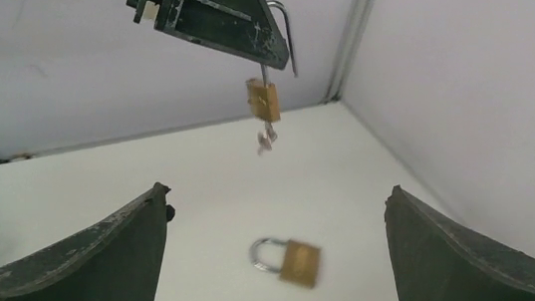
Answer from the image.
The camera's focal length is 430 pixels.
Report the longest visible dimension of the small brass padlock at pixel 298,271. Measure in inches.
Answer:
Roughly 4.0 inches at its longest.
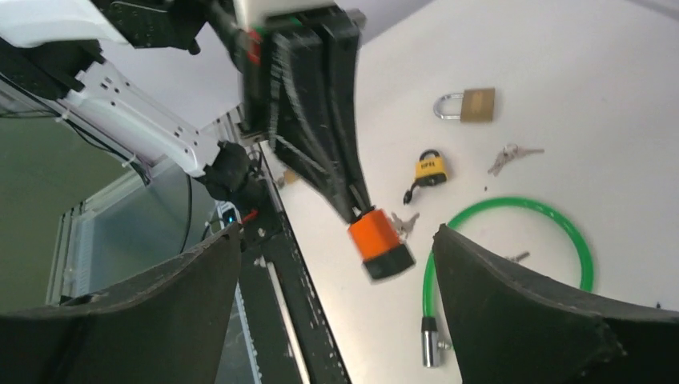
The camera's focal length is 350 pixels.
Report the longest visible dimension of the brass padlock at pixel 477,98. Measure in inches.
Answer:
Roughly 4.0 inches at its longest.
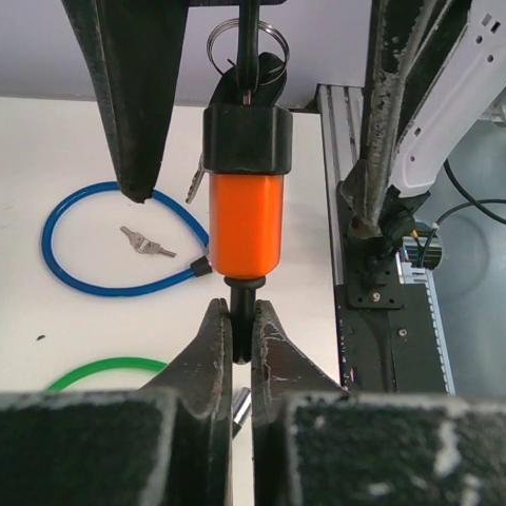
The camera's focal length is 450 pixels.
Report the longest visible dimension of the orange lock at pixel 246,194. Measure in inches.
Answer:
Roughly 1.0 inches at its longest.
